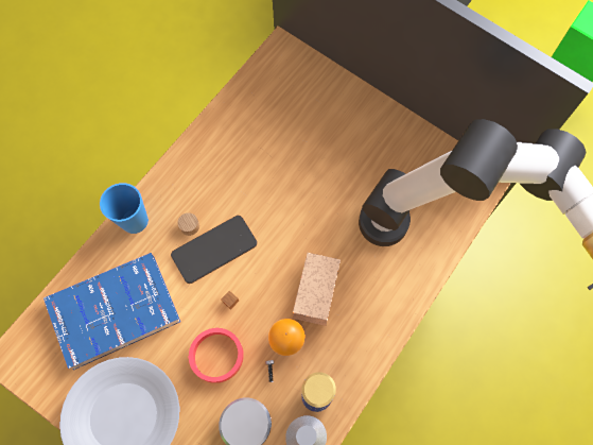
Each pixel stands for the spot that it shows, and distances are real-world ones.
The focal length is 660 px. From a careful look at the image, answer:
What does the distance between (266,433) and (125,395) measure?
25.1 centimetres

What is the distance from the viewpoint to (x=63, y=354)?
114.6 centimetres

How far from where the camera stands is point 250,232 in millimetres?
1234

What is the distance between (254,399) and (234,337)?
0.11 metres

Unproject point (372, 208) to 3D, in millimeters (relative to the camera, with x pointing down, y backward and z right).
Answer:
(-23, -1102, 129)

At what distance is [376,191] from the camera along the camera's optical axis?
110.7cm

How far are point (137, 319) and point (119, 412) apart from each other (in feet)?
0.51

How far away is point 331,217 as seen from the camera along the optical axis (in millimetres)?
1251

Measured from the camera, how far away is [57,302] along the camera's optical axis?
117.5 cm

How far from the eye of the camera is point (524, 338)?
2.03m

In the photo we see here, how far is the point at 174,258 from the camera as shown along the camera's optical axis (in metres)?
1.22

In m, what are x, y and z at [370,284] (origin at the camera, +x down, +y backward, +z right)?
(0.114, -1.208, 0.137)

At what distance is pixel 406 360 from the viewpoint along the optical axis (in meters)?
2.01

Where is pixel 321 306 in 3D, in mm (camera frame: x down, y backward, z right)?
(145, -1139, 44)

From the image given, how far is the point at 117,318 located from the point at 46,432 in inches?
39.19

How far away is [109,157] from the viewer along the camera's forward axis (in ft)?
7.35
